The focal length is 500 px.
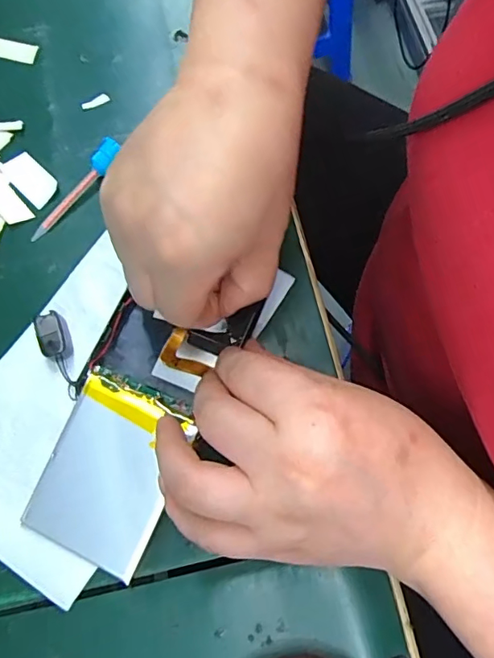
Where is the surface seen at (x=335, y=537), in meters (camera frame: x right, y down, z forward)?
(0.034, 0.081, 0.196)

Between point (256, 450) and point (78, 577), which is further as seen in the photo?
point (78, 577)

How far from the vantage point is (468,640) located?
20.9cm

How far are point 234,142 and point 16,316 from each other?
165 mm

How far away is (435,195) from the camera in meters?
0.210

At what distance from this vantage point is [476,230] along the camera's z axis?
191 millimetres

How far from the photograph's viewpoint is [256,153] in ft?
0.650

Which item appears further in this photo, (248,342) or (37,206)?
(37,206)

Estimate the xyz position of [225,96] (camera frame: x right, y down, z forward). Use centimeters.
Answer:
(-0.8, -9.0, 19.5)

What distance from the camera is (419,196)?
0.727ft

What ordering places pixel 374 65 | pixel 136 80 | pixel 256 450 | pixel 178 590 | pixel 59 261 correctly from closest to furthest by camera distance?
1. pixel 256 450
2. pixel 178 590
3. pixel 59 261
4. pixel 136 80
5. pixel 374 65

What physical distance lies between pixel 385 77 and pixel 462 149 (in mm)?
1201

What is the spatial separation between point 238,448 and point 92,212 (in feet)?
0.599

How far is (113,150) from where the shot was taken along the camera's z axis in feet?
0.990

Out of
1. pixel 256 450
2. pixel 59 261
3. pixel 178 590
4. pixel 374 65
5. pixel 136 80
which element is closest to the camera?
pixel 256 450

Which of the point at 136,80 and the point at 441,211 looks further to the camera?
the point at 136,80

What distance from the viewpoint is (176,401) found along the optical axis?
0.258m

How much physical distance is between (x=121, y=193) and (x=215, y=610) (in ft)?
0.635

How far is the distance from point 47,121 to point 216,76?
180 mm

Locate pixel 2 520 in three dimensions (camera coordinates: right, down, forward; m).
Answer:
(-0.121, 0.094, 0.247)

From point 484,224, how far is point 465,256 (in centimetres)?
1.6

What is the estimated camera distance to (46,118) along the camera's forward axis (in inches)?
12.89

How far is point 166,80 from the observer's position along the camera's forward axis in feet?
1.107
